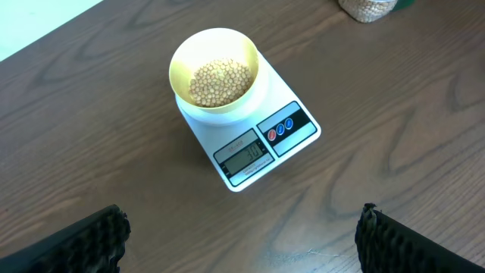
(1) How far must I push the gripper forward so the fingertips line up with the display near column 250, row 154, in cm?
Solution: 22.3 cm.
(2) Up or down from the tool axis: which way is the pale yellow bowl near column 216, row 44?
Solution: Up.
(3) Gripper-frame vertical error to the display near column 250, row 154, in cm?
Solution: Down by 9.8 cm.
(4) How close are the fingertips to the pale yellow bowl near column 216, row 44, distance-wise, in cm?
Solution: 30.2 cm.
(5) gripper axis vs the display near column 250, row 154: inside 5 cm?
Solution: No.
